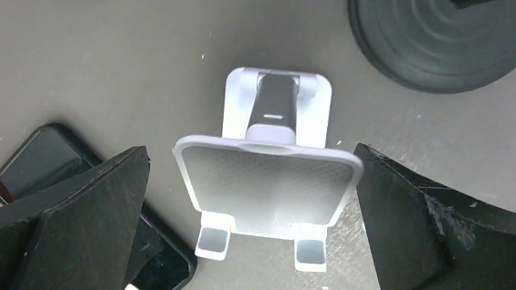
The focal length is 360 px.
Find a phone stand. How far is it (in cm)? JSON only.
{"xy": [267, 181], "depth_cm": 13.3}
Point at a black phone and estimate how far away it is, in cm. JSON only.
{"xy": [162, 265], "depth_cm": 25.1}
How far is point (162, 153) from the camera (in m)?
0.248
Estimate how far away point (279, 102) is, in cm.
16.3
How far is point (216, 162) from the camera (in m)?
0.126
